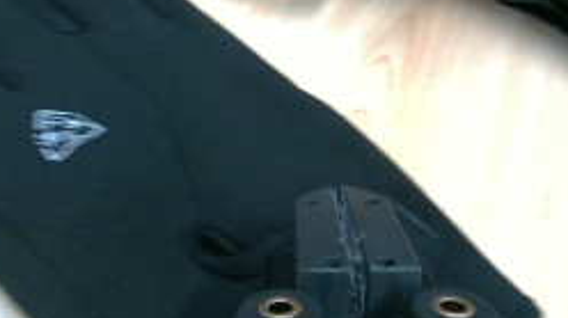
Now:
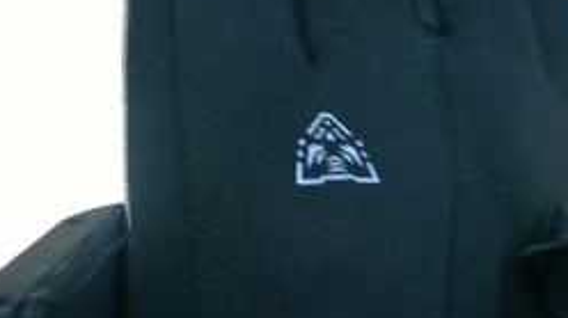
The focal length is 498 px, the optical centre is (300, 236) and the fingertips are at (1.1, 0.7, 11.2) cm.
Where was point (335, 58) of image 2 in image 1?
[27, 79]
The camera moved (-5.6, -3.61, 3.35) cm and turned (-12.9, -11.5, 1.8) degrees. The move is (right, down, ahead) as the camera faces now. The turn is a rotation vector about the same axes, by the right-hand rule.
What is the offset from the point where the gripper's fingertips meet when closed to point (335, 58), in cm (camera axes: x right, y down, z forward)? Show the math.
Match in image 1: (27, 79)
Lens distortion: small
With the camera's turn undone = (27, 79) rotated by (12.9, 11.5, -1.8) degrees = (120, -28)
Shift in x = 120 − 335 = -215 px
Pixels from centre = 120 − 300 = -180 px
Depth = (focal length × move right − pixels from centre × move ahead) ÷ shift = (498 × (-5.6) − (-180) × 3.35) ÷ (-215) = (-2788.8 − (-603)) ÷ (-215) = -2185.8 ÷ (-215) = 10.2 cm
Right of the camera = (x − centre x) × depth ÷ focal length = (335 − 300) × 10.2 ÷ 498 = 0.7 cm
Down from the camera = (y − centre y) × depth ÷ focal length = (58 − 236) × 10.2 ÷ 498 = -3.6 cm
From the fingertips = (right, down, depth) − fingertips = (0.7, -3.6, 10.2) − (1.1, 0.7, 11.2) = (-0.4, -4.3, -1.0) cm
Is that point where the fingertips would close? no
